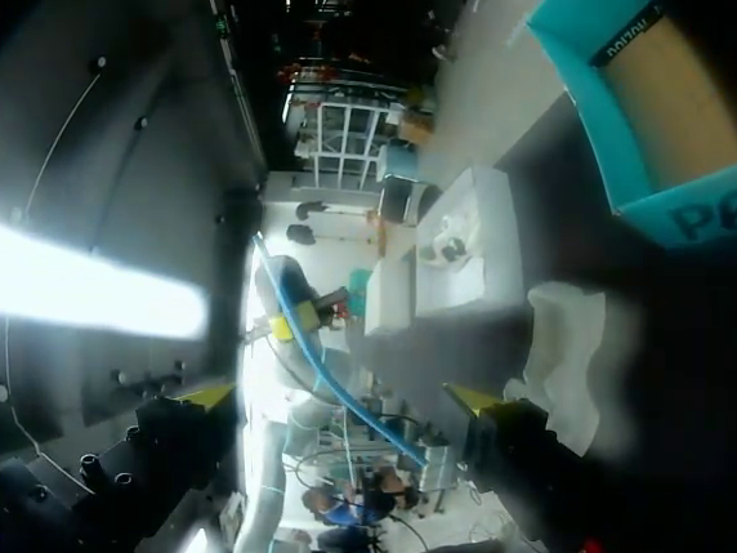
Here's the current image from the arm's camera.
How far is the surface at (x=146, y=192) from me, looking through this camera?

2.27 meters

Camera-to-surface at (x=549, y=259) range?

0.40 meters

Is the surface at (x=388, y=125) in front of the surface at (x=384, y=97), as seen from the camera? (yes/no)

no

How far does the surface at (x=446, y=187) lie from the point of view of this shot?

2.61 meters

Tell me how far it is between the surface at (x=388, y=125) and the surface at (x=146, y=192).

3.40 meters

Is the surface at (x=210, y=87) located more distant from the camera compared to the surface at (x=324, y=271)? (yes/no)

no

